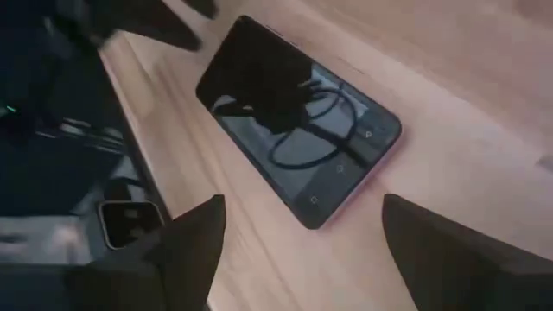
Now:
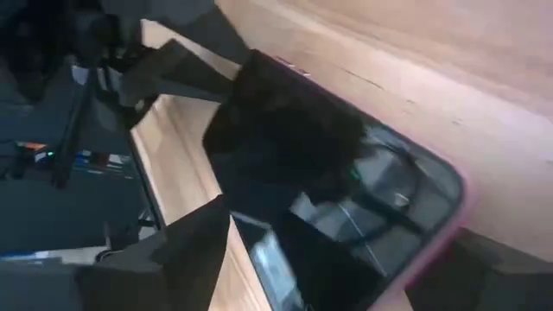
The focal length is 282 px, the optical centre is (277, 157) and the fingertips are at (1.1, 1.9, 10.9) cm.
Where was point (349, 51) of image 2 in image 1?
[345, 43]
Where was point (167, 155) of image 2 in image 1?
[159, 121]
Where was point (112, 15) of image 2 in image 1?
out of view
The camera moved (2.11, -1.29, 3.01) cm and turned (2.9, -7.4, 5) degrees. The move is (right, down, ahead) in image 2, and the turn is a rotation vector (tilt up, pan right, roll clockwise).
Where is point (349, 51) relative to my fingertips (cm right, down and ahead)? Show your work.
Same point in image 1: (345, 43)
Lens distortion: small
Without the rotation = (345, 43) rotated by (-2.9, 7.4, -5) degrees = (373, 48)
Shift in x = 373 - 349 = 24 px
Pixels from centre = 373 - 277 = 96 px
Depth = (focal length · move right - pixels from centre · move ahead) / shift = (282 · 2.11 - 96 · 3.01) / 24 = (595.02 - 288.96) / 24 = 306.06 / 24 = 12.8 cm
Right of the camera = (x - centre x) · depth / focal length = (349 - 277) · 12.8 / 282 = 3.3 cm
Down from the camera = (y - centre y) · depth / focal length = (51 - 157) · 12.8 / 282 = -4.8 cm
Offset = (right, down, depth) - fingertips = (3.3, -4.8, 12.8) - (1.1, 1.9, 10.9) = (2.2, -6.7, 1.9) cm
Would closing now pinch that exact spot? no
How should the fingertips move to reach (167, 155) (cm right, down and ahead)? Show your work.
Same point in image 1: (159, 121)
Lens distortion: small
Without the rotation = (159, 121) rotated by (-2.9, 7.4, -5) degrees = (198, 145)
Shift in x = 198 - 167 = 31 px
Pixels from centre = 198 - 277 = -79 px
Depth = (focal length · move right - pixels from centre · move ahead) / shift = (282 · 2.11 - (-79) · 3.01) / 31 = (595.02 - (-237.79)) / 31 = 832.81 / 31 = 26.9 cm
Right of the camera = (x - centre x) · depth / focal length = (167 - 277) · 26.9 / 282 = -10.5 cm
Down from the camera = (y - centre y) · depth / focal length = (155 - 157) · 26.9 / 282 = -0.2 cm
Offset = (right, down, depth) - fingertips = (-10.5, -0.2, 26.9) - (1.1, 1.9, 10.9) = (-11.6, -2.1, 16.0) cm
Would closing now pinch that exact spot? no
